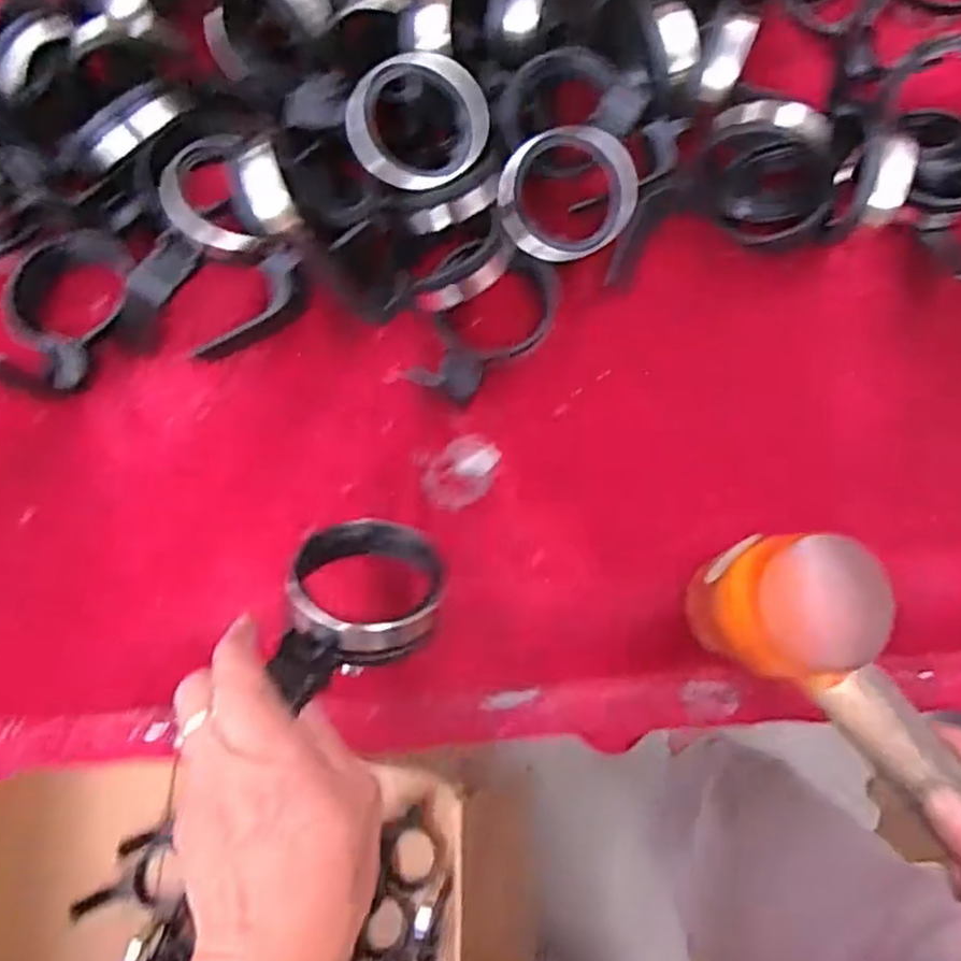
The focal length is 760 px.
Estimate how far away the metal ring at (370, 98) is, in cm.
41.9
